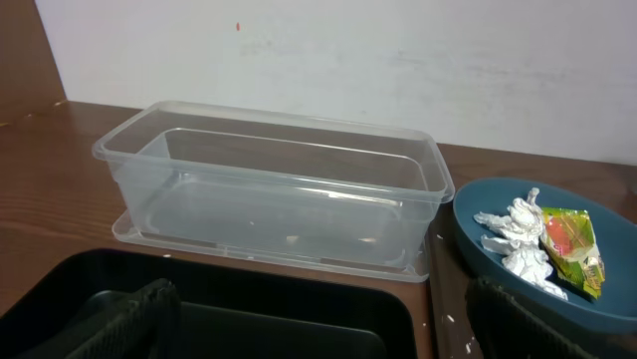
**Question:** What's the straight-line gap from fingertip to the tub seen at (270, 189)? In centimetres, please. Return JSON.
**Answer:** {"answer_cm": 19.5}

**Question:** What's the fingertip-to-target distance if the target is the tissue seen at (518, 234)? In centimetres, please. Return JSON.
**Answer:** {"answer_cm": 34.2}

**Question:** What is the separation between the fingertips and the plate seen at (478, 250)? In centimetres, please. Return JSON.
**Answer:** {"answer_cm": 24.8}

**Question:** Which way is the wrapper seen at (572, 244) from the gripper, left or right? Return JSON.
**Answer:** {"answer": "right"}

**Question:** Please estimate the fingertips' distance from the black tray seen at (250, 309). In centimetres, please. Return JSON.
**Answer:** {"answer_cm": 19.6}

